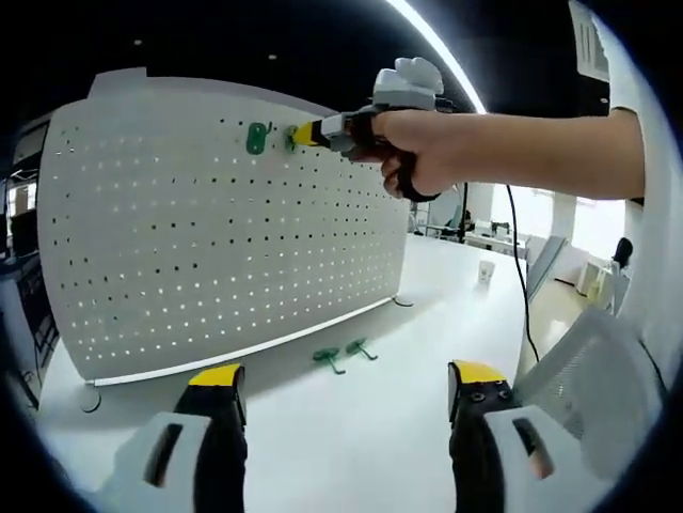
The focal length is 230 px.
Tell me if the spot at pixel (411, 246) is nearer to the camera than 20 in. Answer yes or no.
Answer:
No
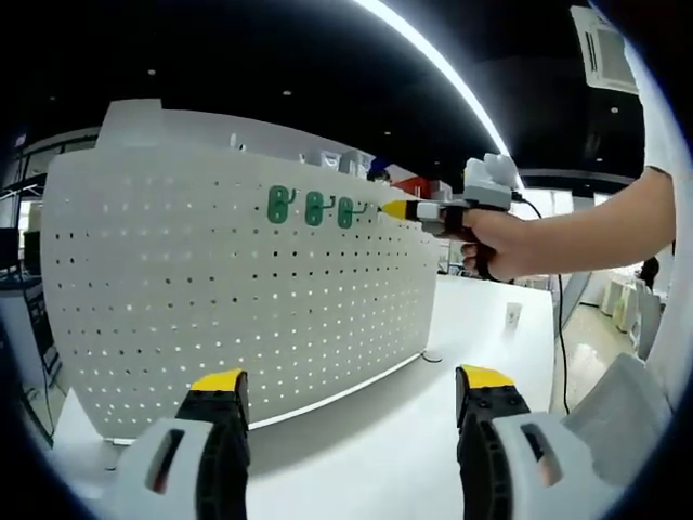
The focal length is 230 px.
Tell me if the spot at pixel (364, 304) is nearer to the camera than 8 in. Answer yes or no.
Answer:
No
